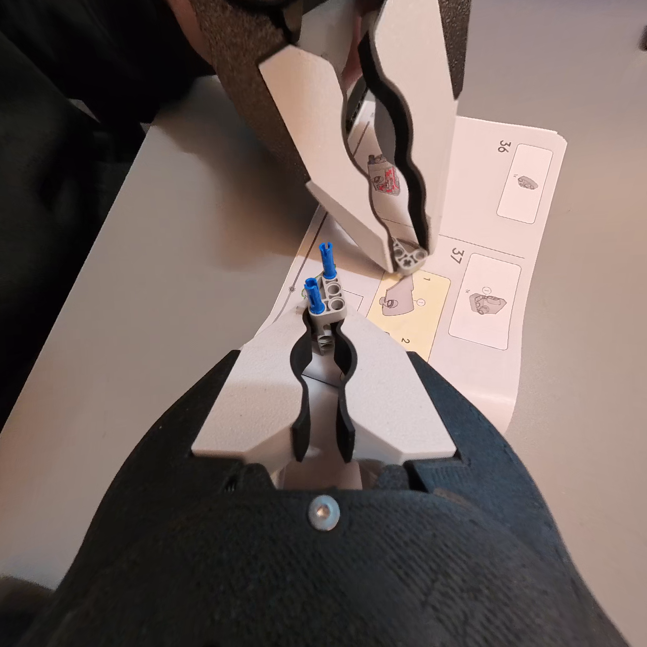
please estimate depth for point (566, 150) 16.6cm
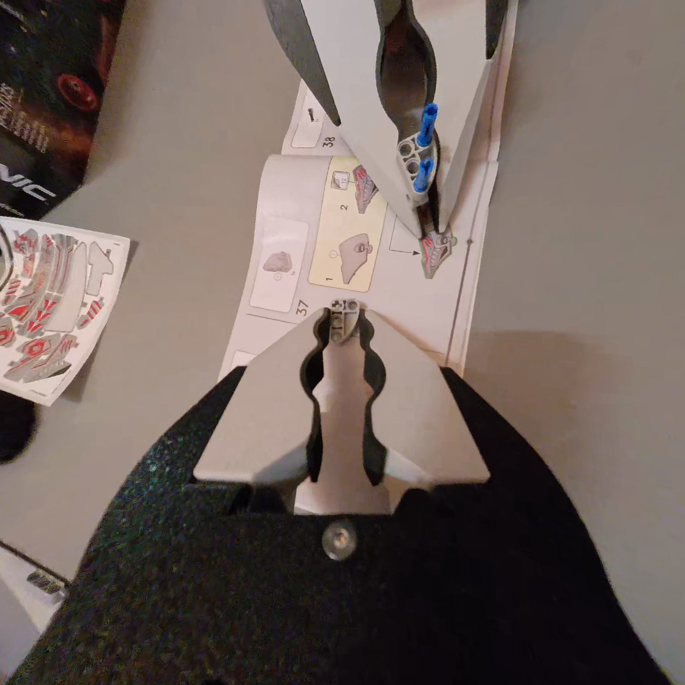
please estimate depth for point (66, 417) 18.4cm
